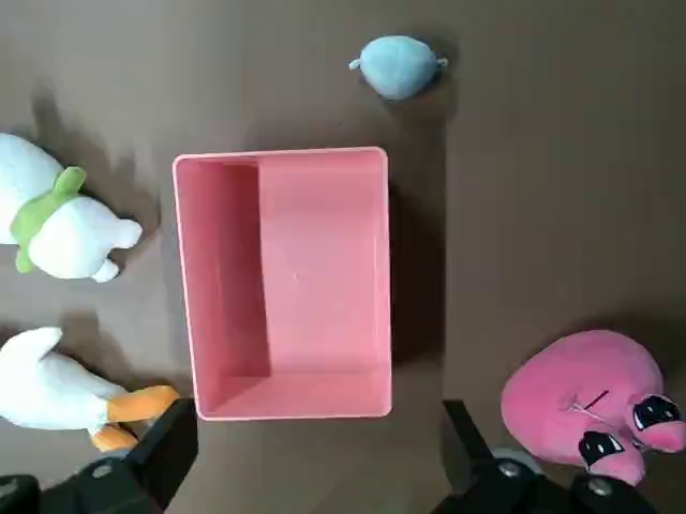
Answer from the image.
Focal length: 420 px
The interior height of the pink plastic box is 9.8 cm.
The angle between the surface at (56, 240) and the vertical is 75 deg.
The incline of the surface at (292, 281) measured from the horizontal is 1 deg.
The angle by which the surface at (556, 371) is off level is 89 deg.
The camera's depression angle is 81 deg.
